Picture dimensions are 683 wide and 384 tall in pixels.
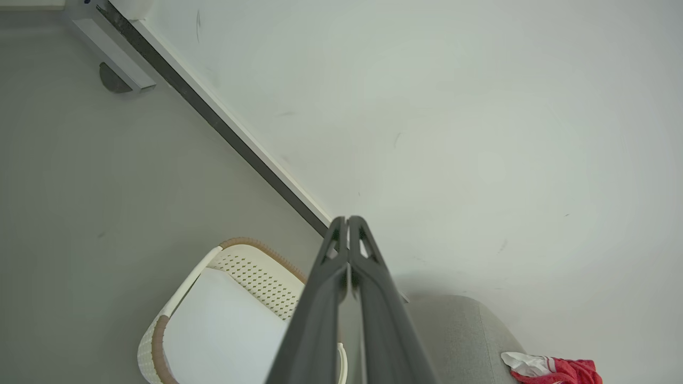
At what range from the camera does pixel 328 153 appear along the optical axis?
670 mm

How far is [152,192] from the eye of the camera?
0.499 meters

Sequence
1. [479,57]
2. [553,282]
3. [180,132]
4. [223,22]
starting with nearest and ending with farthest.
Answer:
1. [479,57]
2. [223,22]
3. [180,132]
4. [553,282]

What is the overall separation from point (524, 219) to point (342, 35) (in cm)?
61.3

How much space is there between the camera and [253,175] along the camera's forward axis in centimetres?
72.3

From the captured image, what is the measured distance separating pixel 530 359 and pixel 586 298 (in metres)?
0.400

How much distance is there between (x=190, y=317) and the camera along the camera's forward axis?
0.381 m

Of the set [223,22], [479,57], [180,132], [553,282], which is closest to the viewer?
[479,57]

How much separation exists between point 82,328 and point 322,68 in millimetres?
604

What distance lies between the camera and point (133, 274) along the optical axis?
41.6 cm

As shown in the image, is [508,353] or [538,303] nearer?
[508,353]

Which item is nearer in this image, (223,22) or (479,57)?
(479,57)

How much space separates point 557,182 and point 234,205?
762mm

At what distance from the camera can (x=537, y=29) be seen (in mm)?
446

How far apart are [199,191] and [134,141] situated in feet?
0.513

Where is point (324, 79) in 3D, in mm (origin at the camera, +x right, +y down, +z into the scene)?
(-40, -274, 569)

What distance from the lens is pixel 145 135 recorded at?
53.7 centimetres

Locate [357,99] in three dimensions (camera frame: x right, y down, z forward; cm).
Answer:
(3.3, -23.3, 57.9)

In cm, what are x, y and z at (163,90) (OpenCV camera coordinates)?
(-43.5, -27.6, 61.8)

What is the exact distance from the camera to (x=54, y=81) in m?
0.444

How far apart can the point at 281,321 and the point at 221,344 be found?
142 millimetres

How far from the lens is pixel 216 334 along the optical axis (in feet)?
1.333

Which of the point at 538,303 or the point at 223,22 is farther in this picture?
the point at 538,303
